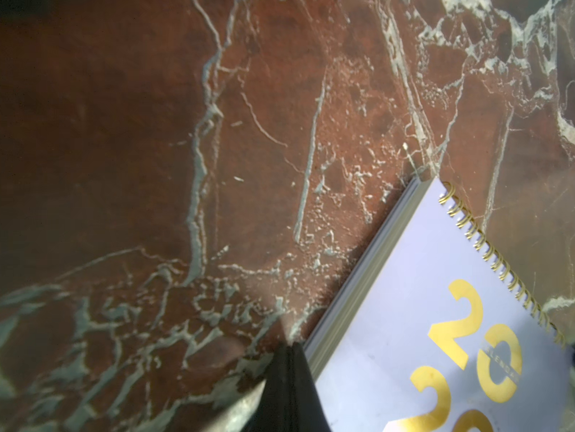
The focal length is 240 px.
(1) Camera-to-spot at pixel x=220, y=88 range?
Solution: Approximately 86 mm
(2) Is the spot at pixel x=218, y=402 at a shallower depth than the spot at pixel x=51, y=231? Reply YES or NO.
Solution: NO
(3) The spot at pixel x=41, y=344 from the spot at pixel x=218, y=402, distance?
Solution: Approximately 57 mm
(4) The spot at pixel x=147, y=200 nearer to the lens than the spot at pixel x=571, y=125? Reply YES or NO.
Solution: YES
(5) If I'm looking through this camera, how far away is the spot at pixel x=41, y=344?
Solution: Approximately 67 mm
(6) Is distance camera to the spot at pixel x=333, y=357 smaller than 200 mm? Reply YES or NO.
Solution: YES
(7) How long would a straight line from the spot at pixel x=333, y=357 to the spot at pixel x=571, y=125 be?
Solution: Approximately 307 mm
